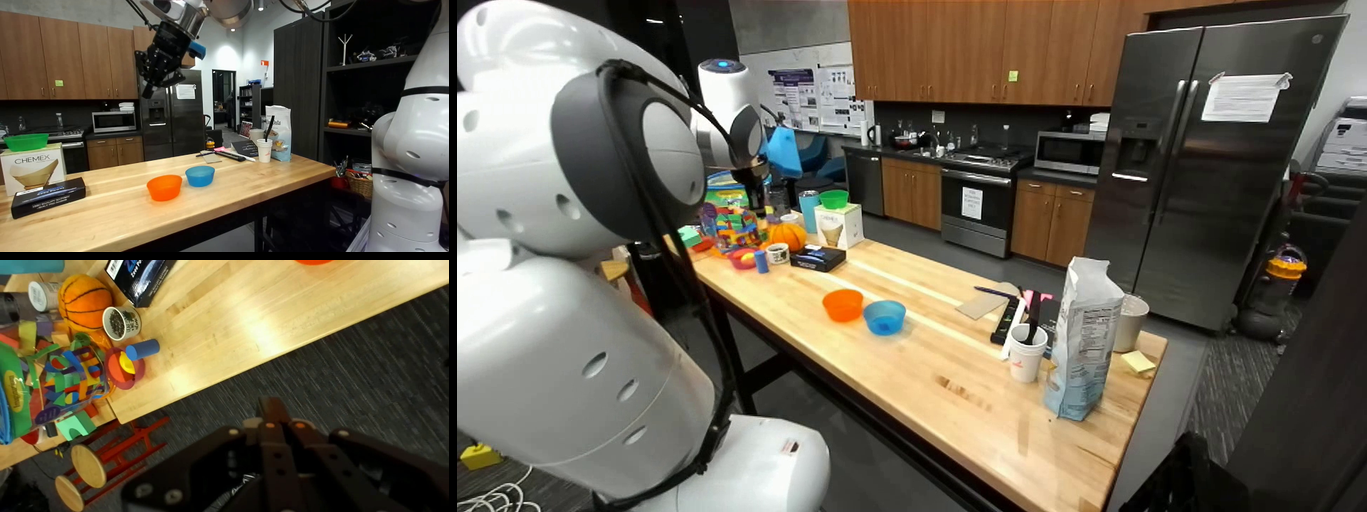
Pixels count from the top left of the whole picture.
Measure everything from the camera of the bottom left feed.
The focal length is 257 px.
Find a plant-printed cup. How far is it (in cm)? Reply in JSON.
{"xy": [121, 323], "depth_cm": 64.4}
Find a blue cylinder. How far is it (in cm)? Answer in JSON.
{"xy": [142, 350], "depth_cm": 61.4}
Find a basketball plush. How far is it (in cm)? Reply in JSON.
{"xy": [85, 302], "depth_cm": 61.3}
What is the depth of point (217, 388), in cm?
192.2
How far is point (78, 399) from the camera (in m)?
0.697
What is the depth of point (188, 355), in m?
0.629
